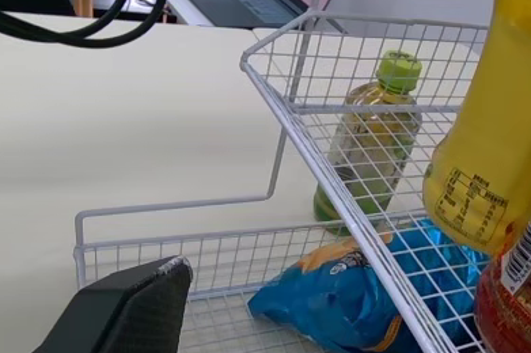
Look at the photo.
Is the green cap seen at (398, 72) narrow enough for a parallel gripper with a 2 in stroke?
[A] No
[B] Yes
B
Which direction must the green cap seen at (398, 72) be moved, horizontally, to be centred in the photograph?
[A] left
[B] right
A
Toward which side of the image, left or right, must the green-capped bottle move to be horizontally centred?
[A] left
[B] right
A
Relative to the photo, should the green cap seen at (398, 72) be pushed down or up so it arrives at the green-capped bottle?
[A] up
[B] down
B
